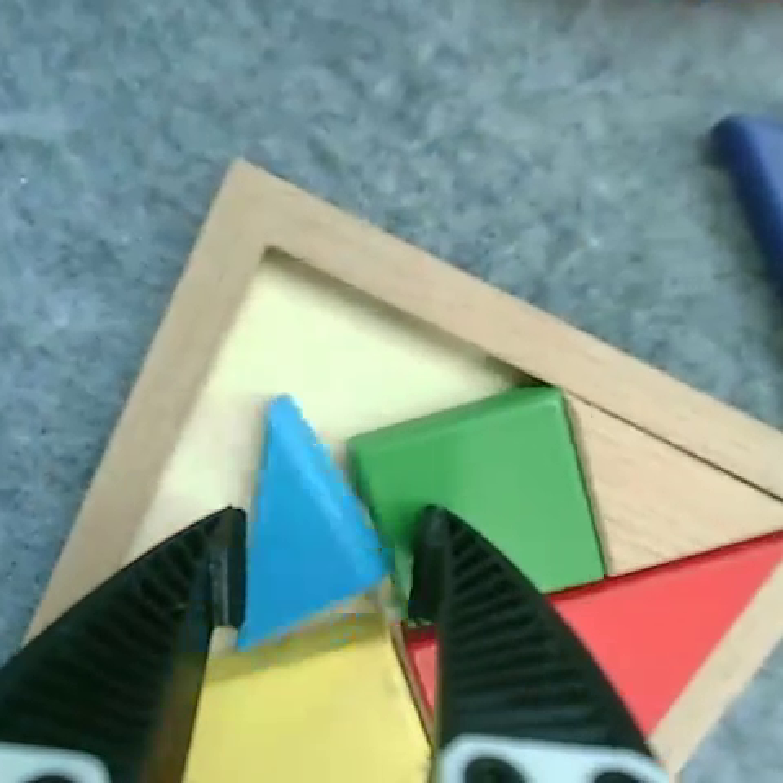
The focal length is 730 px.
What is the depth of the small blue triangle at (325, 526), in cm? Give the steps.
True size ≈ 2.1 cm
Edge pixels: (250, 520), (374, 531)
Apparent size = sqrt((374 - 250)^2 + (531 - 520)^2) = 124 px
Distance = focal length * true size / apparent size = 730 * 2.1 / 124 = 12.4 cm
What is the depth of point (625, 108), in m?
0.114
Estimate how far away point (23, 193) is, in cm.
12.1
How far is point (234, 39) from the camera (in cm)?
11.4
